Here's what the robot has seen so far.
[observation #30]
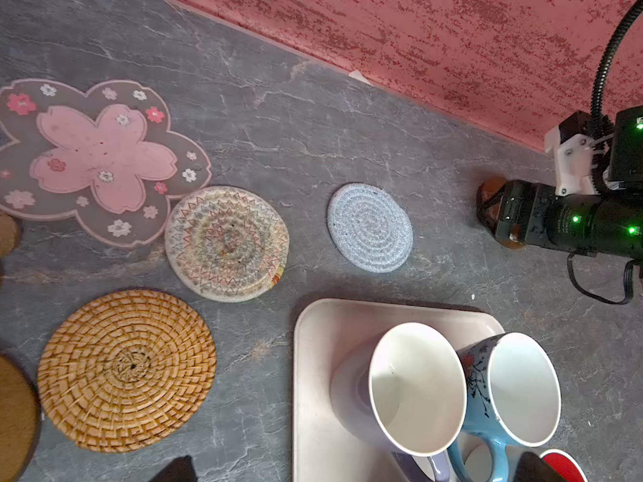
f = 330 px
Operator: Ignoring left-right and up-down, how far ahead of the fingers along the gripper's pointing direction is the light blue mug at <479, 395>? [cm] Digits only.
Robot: 12.5
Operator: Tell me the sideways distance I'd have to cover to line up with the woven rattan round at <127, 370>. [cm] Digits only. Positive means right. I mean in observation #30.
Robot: -16.2
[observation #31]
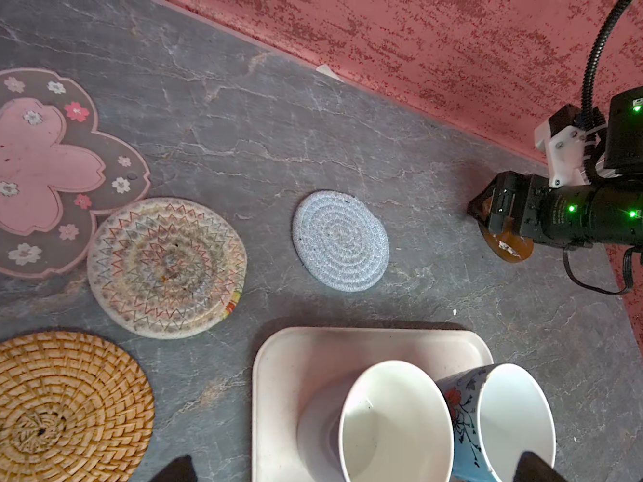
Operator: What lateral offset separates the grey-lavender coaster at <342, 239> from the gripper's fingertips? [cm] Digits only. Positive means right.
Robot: -0.9
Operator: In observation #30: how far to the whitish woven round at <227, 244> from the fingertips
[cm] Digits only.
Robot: 24.8
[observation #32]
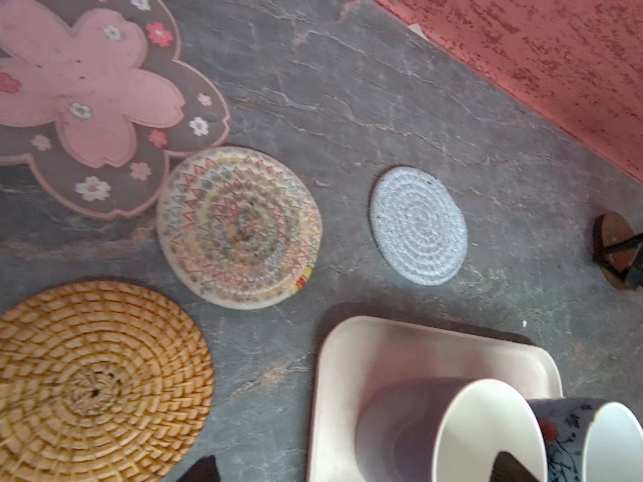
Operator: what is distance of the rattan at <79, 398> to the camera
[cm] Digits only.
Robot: 16.3
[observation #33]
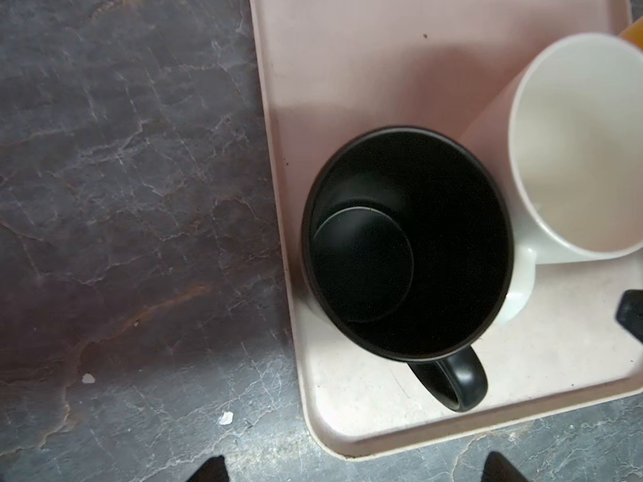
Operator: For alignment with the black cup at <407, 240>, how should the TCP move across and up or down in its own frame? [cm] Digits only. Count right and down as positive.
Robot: 3.4, -2.2
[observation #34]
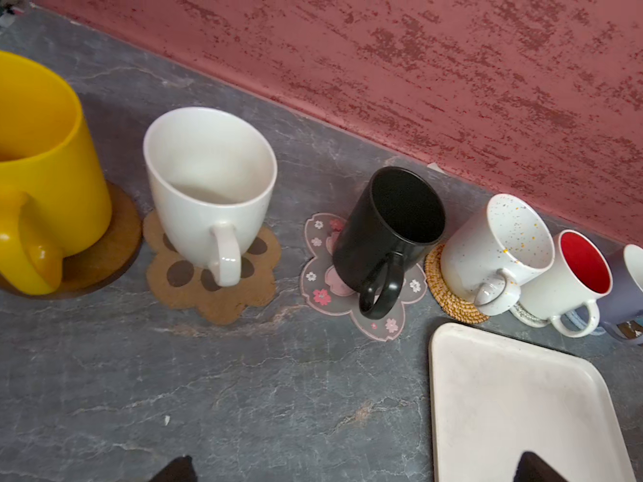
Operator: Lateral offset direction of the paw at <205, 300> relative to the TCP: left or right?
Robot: left
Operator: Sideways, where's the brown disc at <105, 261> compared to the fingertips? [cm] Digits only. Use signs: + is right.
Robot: -19.3
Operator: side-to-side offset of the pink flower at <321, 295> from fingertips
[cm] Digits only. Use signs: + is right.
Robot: -3.0
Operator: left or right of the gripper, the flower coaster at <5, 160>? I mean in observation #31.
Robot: left
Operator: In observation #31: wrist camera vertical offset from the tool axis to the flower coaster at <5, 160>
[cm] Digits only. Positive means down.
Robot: -6.1
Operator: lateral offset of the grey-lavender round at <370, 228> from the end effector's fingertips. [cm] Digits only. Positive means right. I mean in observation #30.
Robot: 2.3
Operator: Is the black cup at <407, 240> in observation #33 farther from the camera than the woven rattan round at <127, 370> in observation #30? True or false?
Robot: false
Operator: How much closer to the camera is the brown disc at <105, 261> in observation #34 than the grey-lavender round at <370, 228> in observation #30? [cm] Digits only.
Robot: 11.4
